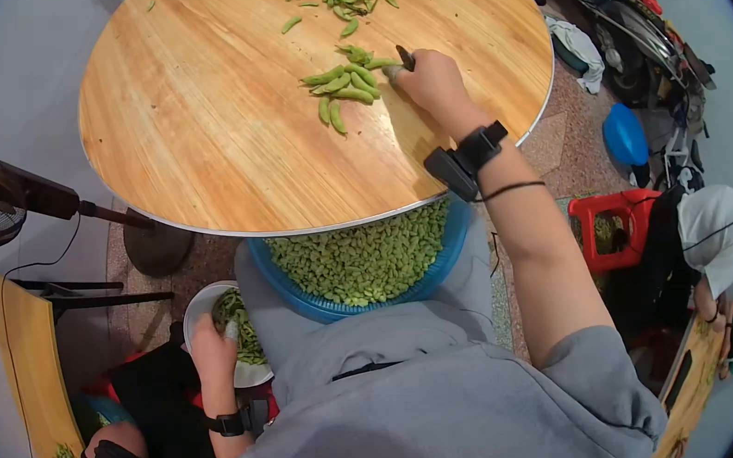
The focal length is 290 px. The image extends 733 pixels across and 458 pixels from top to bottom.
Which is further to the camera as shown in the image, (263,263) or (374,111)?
(263,263)

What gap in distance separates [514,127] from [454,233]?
23.3cm

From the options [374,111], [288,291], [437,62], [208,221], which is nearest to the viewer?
[437,62]

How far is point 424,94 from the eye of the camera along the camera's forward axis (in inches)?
11.72

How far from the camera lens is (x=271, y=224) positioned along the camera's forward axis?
1.098 feet

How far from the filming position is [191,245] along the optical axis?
1051 mm

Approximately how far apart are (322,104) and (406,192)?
162 millimetres

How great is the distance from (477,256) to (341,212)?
34.8cm

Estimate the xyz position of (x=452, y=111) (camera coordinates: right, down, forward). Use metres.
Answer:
(0.098, -0.132, 0.290)

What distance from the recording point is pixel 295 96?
0.36 m

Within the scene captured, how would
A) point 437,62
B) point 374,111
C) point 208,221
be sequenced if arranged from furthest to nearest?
point 374,111 → point 208,221 → point 437,62

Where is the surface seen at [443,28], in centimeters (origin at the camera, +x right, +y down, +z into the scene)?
(13.9, -35.0, 39.5)

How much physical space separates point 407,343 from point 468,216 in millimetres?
296

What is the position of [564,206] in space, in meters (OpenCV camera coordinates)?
(1.003, -0.105, 1.180)

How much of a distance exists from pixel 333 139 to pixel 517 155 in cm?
22.5

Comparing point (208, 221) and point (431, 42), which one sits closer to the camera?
point (208, 221)

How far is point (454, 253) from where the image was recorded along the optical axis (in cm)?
51.6

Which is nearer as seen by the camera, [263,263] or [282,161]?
[282,161]

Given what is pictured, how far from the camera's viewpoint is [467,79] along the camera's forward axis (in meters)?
0.38

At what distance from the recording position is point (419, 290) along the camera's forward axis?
1.653 feet

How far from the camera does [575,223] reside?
1191 millimetres

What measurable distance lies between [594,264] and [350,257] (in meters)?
1.21

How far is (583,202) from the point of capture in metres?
1.11
